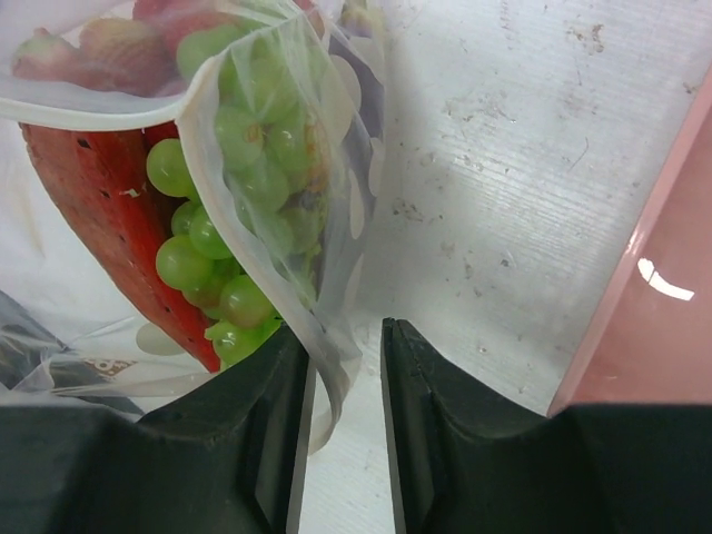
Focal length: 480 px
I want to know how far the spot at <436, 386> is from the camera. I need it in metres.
About 0.088 metres
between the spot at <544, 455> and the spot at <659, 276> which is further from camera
The spot at <659, 276>
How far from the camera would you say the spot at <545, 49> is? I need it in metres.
About 0.262 metres
